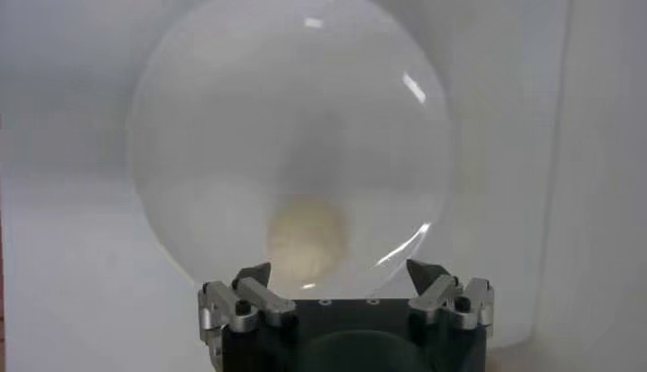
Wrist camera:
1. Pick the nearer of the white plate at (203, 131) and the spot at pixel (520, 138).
The white plate at (203, 131)
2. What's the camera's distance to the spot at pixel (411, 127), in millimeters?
Approximately 357 millimeters
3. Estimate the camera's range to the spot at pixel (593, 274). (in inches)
Approximately 15.1 inches
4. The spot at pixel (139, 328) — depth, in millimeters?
Approximately 313 millimeters
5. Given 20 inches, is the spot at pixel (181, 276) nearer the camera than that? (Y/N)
Y
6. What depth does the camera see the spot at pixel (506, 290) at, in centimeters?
Approximately 43.2 centimeters
